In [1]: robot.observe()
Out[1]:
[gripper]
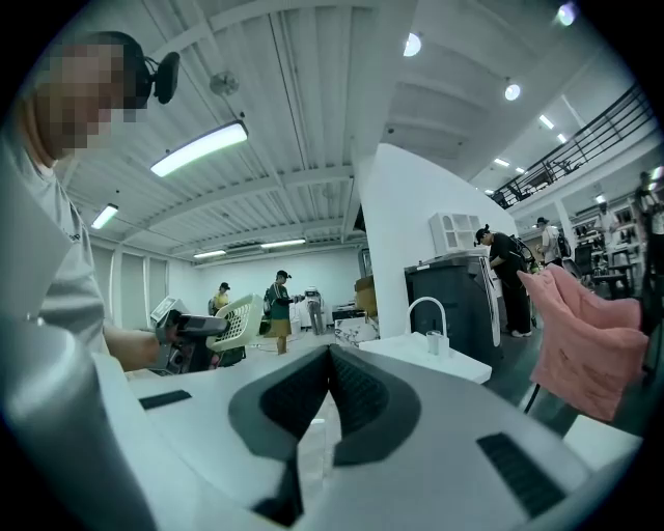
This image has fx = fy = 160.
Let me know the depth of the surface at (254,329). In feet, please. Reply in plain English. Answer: The surface at (254,329) lies at roughly 0.7 ft from the camera.
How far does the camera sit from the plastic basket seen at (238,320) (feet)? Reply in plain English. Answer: The camera sees the plastic basket seen at (238,320) at a depth of 0.8 ft.
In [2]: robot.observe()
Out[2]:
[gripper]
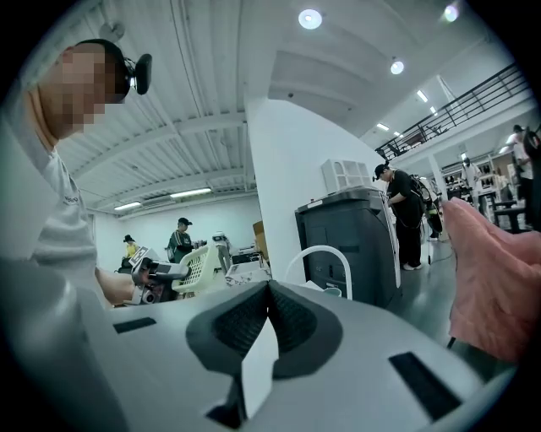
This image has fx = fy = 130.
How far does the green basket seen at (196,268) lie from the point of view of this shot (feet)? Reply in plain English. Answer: The range from the camera to the green basket seen at (196,268) is 0.7 ft.
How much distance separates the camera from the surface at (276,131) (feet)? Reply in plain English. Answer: In this image, the depth of the surface at (276,131) is roughly 3.8 ft.
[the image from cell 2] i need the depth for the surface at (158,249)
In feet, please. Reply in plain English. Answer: The camera sees the surface at (158,249) at a depth of 10.9 ft.
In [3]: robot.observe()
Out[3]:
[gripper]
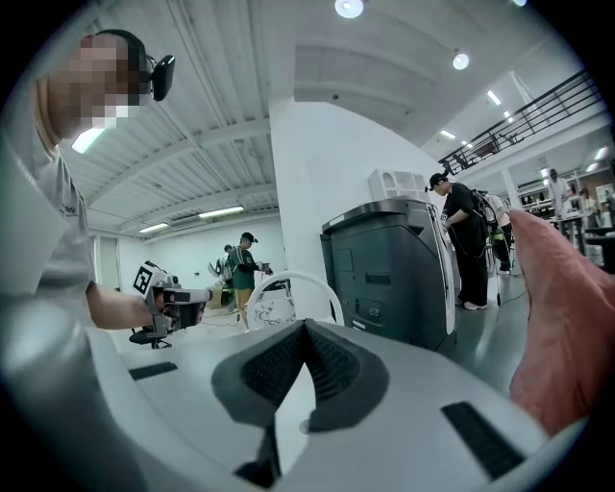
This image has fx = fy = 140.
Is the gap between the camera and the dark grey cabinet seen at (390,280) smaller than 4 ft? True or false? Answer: true
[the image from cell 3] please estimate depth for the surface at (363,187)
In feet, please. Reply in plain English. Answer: Along the camera's viewing axis, the surface at (363,187) is 6.6 ft out.
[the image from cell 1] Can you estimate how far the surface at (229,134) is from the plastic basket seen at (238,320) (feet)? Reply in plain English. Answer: The direct distance between the plastic basket seen at (238,320) and the surface at (229,134) works out to 5.0 ft.
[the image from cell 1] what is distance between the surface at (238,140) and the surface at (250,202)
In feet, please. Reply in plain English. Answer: As the crow flies, the surface at (238,140) to the surface at (250,202) is 5.3 ft.
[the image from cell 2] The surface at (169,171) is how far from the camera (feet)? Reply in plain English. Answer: The surface at (169,171) appears at a camera distance of 7.9 ft.
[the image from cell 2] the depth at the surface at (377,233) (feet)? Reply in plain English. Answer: The surface at (377,233) has a depth from the camera of 2.0 ft.
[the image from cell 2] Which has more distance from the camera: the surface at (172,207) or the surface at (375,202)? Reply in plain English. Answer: Comparing how far the surface at (375,202) and the surface at (172,207) are from the camera, the farther is the surface at (172,207).
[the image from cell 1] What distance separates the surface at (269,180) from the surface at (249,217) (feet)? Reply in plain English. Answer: The direct distance between the surface at (269,180) and the surface at (249,217) works out to 4.3 ft.
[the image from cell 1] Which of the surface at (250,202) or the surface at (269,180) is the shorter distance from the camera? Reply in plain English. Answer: Weighing the surface at (250,202) against the surface at (269,180) for camera distance, the nearer is the surface at (269,180).
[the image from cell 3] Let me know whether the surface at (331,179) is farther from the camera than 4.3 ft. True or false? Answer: true
